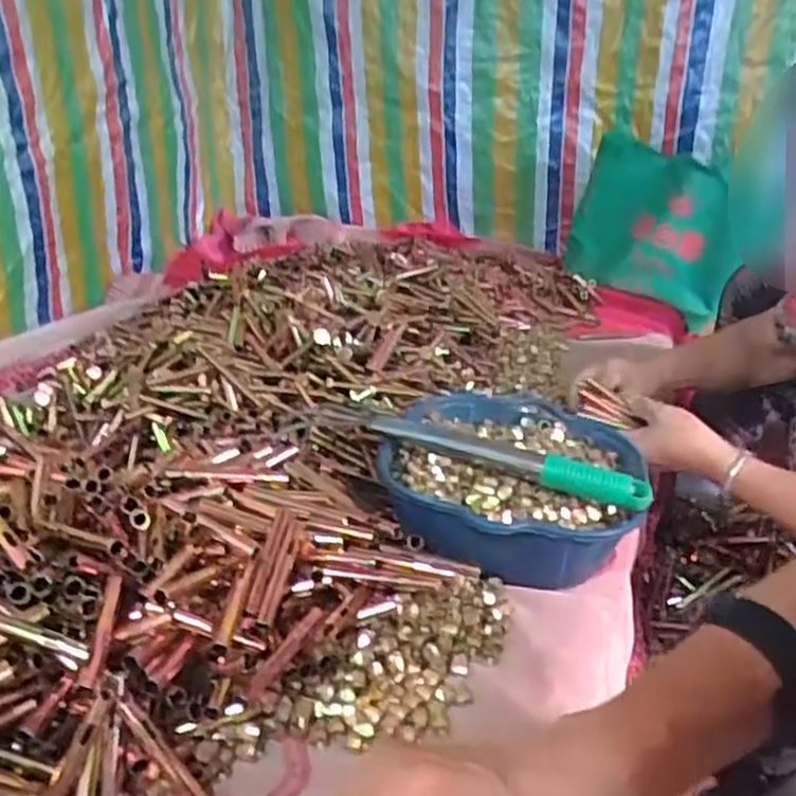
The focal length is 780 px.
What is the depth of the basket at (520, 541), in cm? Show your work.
Edge pixels: (386, 438), (633, 531)
Physical size across the line of sight ≈ 24.2 cm
Apparent size = sqrt((633 - 386)^2 + (531 - 438)^2) = 264 px
Distance = focal length * physical size / apparent size = 780 * 24.2 / 264 = 71.5 cm
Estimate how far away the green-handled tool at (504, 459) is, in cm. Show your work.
Edge pixels: (317, 409), (652, 502)
Physical size across the line of sight ≈ 30.2 cm
Apparent size = sqrt((652 - 317)^2 + (502 - 409)^2) = 348 px
Distance = focal length * physical size / apparent size = 780 * 30.2 / 348 = 67.7 cm
